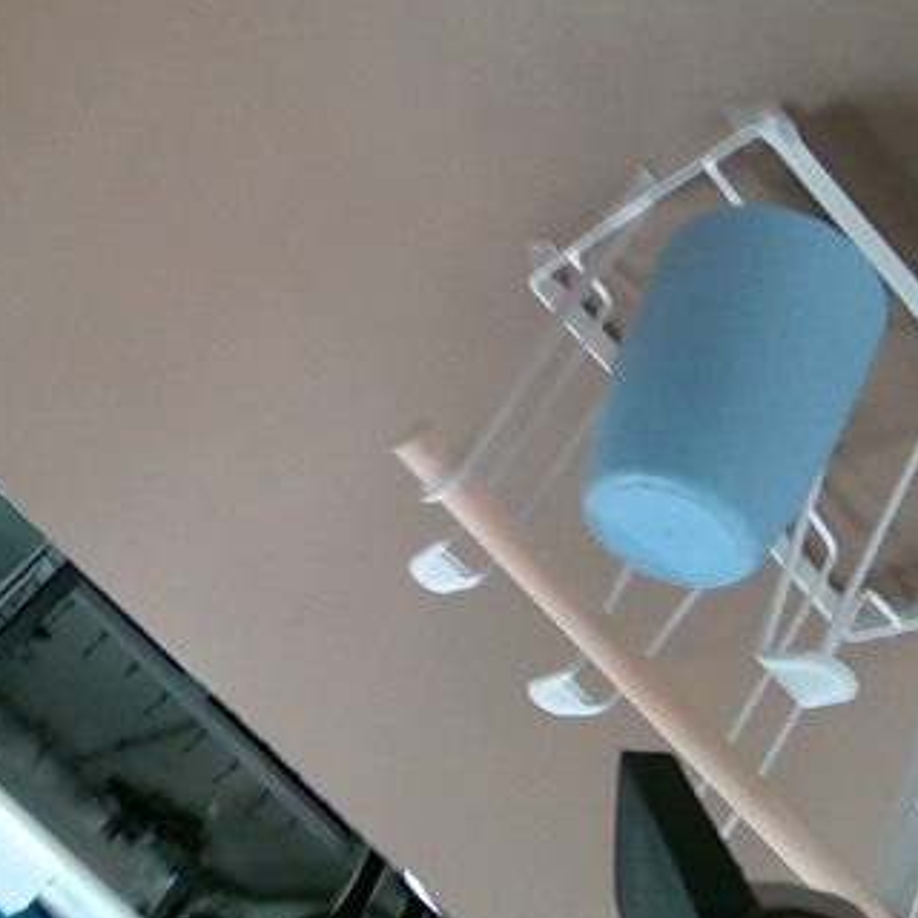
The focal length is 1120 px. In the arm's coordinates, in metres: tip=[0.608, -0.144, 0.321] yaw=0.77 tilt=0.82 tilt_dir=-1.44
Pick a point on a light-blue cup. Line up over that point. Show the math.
Light-blue cup: at (741, 394)
Where the gripper would land: (845, 40)
Error right in the image ≈ 0.018 m, ignoring height (the point only appears left of the landing spot because of the viewpoint)
Error up in the image ≈ -0.050 m
Image right, in the arm's axes = (cos(yaw), sin(yaw)) = (cos(0.77), sin(0.77)) = (0.718, 0.696)
Image up, in the arm's axes = (-sin(yaw), cos(yaw)) = (-0.696, 0.718)
Move = error right * image right + error up * image up = 0.018 * (0.718, 0.696) + (-0.050) * (-0.696, 0.718) = (0.048, -0.023) m
Goal = tip + move = (0.608, -0.144) + (0.048, -0.023) = (0.656, -0.167) m
Length of the move = sqrt(0.048^2 + (-0.023)^2) = 0.053 m
Lined up before moving (within 0.02 m)? 0.053 >= 0.02, so no
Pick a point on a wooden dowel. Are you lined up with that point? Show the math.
Wooden dowel: at (635, 655)
Where the gripper would land: (845, 40)
Error right in the image ≈ 0.013 m, ignoring height (the point only appears left of the landing spot because of the viewpoint)
Error up in the image ≈ -0.136 m
Image right, in the arm's axes = (cos(yaw), sin(yaw)) = (cos(0.77), sin(0.77)) = (0.718, 0.696)
Image up, in the arm's axes = (-sin(yaw), cos(yaw)) = (-0.696, 0.718)
Move = error right * image right + error up * image up = 0.013 * (0.718, 0.696) + (-0.136) * (-0.696, 0.718) = (0.104, -0.089) m
Goal = tip + move = (0.608, -0.144) + (0.104, -0.089) = (0.712, -0.233) m
Length of the move = sqrt(0.104^2 + (-0.089)^2) = 0.137 m
Lined up (within 0.02 m)? 0.137 >= 0.02, so no
